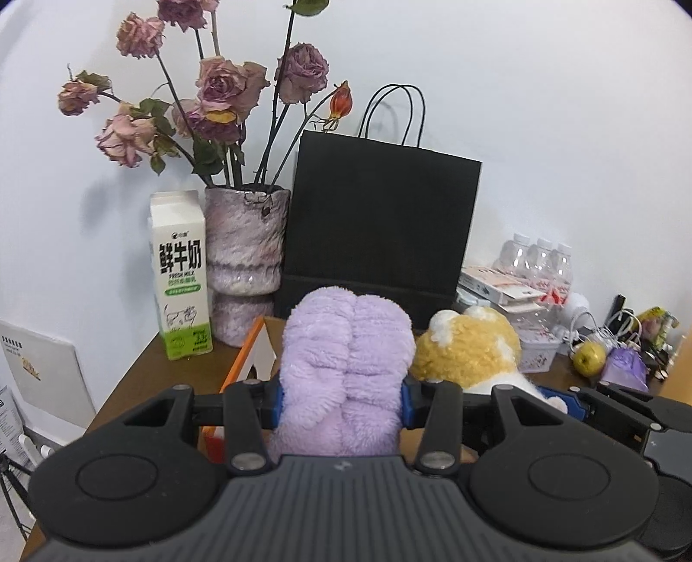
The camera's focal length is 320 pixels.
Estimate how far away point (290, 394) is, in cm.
10.7
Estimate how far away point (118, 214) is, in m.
0.49
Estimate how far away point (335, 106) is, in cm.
26.7
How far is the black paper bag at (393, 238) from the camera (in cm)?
43.9
